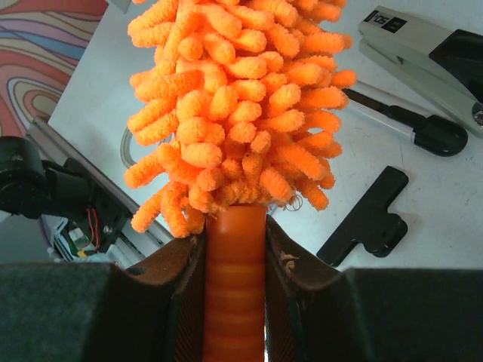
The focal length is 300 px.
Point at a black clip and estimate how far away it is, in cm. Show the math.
Pixel: (370, 225)
Endpoints: (353, 209), (396, 244)
Size in pixels = sqrt((396 - 353)^2 + (244 - 209)^2) = 55 px
Actual size ≈ 4.3 cm
Depth = focal length * actual size / size in pixels = 300 * 4.3 / 55 = 23.5 cm
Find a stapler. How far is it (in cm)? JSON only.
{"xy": [436, 59], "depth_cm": 21.2}
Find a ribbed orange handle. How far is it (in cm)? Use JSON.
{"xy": [235, 244], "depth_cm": 10.8}
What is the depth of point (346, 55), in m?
0.30
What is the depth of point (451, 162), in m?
0.23
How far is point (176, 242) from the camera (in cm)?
10.3
